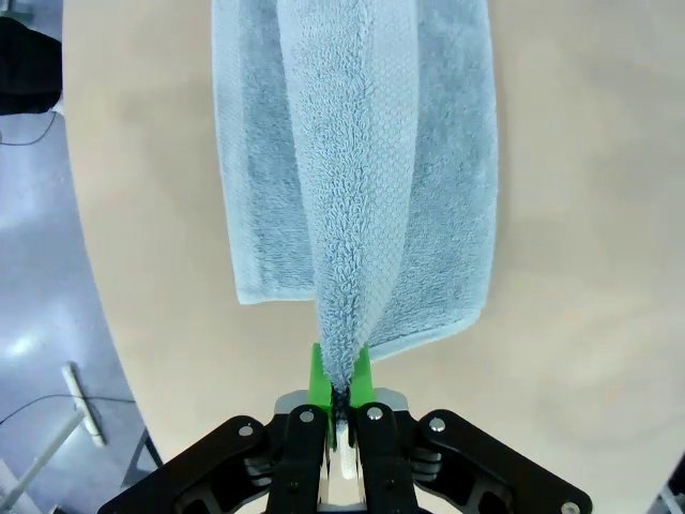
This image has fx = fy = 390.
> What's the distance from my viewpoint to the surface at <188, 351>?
11.0 inches
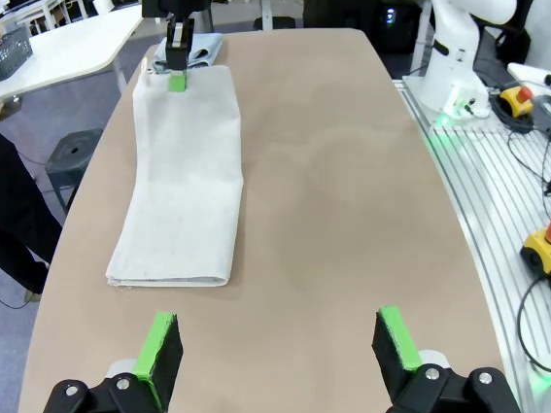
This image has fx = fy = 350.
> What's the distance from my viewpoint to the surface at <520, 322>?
19.2 inches
